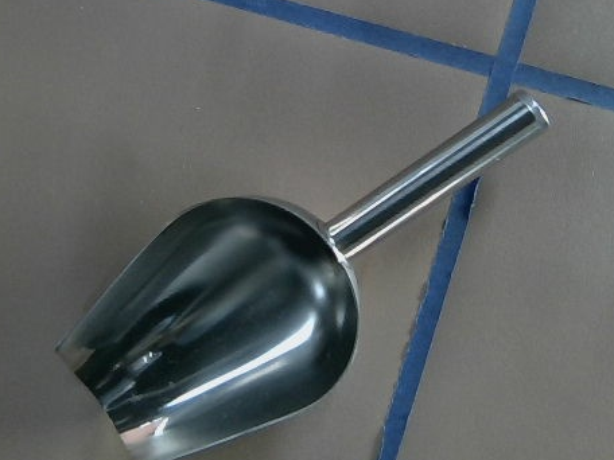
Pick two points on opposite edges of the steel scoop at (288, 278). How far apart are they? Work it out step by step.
Actual size ≈ 23.6 cm
Edge pixels: (104, 408), (537, 104)
Apparent size = √((537 - 104)² + (408 - 104)²) = 529 px
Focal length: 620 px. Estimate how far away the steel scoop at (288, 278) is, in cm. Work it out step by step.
Depth = focal length · actual size / apparent size = 620 · 23.6 / 529 = 27.7 cm
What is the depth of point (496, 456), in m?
0.292
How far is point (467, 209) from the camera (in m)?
0.291
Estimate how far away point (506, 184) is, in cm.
29.0
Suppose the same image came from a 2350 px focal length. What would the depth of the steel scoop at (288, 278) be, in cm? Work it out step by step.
Depth = focal length · actual size / apparent size = 2350 · 23.6 / 529 = 104.8 cm
